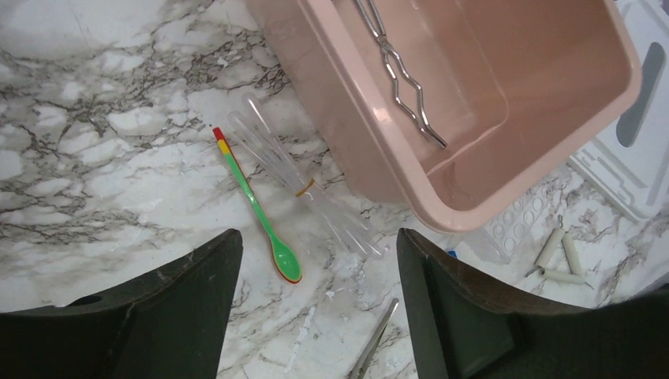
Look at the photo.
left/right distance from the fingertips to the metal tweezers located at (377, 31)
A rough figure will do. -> Taken left-right from the claw, the metal tweezers located at (377, 31) is located 5cm right.
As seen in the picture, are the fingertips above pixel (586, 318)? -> Yep.
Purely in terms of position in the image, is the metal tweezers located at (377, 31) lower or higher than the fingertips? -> In the image, the metal tweezers located at (377, 31) appears higher than the fingertips.
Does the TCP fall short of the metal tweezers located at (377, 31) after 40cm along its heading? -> Nope
